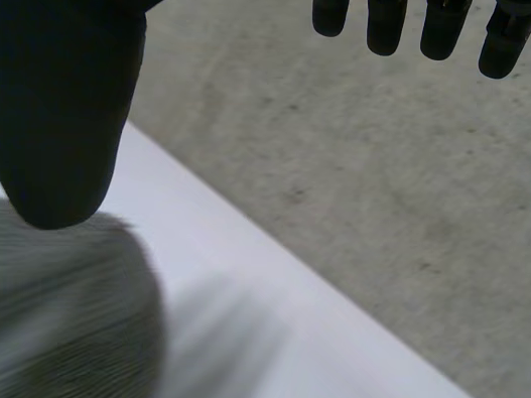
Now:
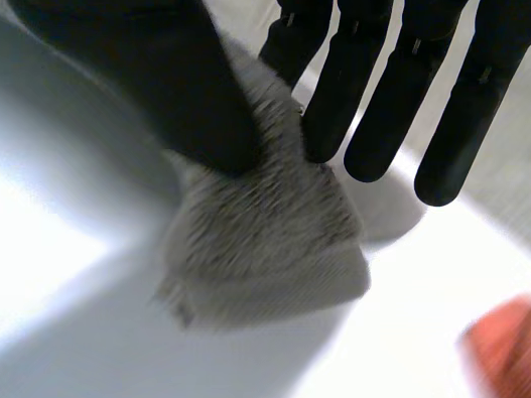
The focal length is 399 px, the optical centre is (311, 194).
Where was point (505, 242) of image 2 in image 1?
[405, 347]
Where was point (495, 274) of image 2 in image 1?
[395, 396]
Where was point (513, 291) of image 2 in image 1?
out of view
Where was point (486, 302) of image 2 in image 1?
out of view
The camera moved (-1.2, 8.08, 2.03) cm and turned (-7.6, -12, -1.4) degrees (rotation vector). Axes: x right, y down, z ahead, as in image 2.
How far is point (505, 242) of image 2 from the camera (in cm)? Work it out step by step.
Match in image 1: (405, 347)
Lens distortion: small
With the camera's turn undone = (405, 347) rotated by (7.6, 12, 1.4) degrees = (490, 301)
Parallax in y = 301 - 242 = 59 px
Pixels from centre = 301 - 194 = 107 px
Depth = (focal length × move down - pixels from centre × move ahead) / parallax = (399 × 8.08 - 107 × 2.03) / 59 = (3223.92 - 217.21) / 59 = 3006.71 / 59 = 51.0 cm
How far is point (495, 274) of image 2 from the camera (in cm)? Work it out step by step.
Match in image 1: (395, 396)
Lens distortion: small
With the camera's turn undone = (395, 396) rotated by (7.6, 12, 1.4) degrees = (475, 347)
Parallax in y = 347 - 274 = 73 px
Pixels from centre = 347 - 194 = 153 px
Depth = (focal length × move down - pixels from centre × move ahead) / parallax = (399 × 8.08 - 153 × 2.03) / 73 = (3223.92 - 310.59) / 73 = 2913.33 / 73 = 39.9 cm
